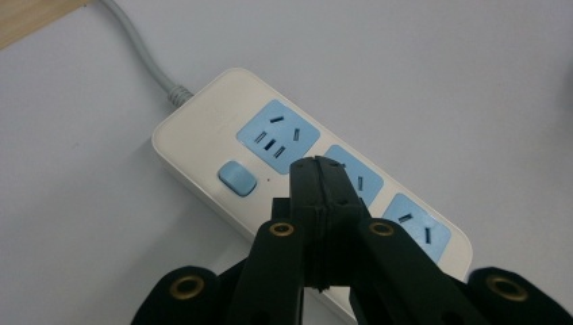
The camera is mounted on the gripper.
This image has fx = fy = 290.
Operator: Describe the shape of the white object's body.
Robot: It is a long rectangle with rounded corners.
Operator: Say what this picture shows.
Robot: A black gripper is held over a white and blue power strip on a plain, pale surface.
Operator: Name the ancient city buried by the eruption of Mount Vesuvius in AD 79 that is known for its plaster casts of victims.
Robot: Pompeii
Operator: Of the two, the spot at pixel (x=211, y=30) and the strip at (x=223, y=127), which one is farther back? Answer in a sentence.
Robot: Seen from the camera, of the spot at pixel (x=211, y=30) and the strip at (x=223, y=127) the further one is the spot at pixel (x=211, y=30).
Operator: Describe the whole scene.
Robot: A white power strip with three blue socket panels and a blue switch lies on a pale surface, with a grey cable running from one end. A black gripper with brass-coloured rings at its joints reaches in from the bottom and covers part of the strip. A bit of light wood-coloured surface shows in the top left corner.
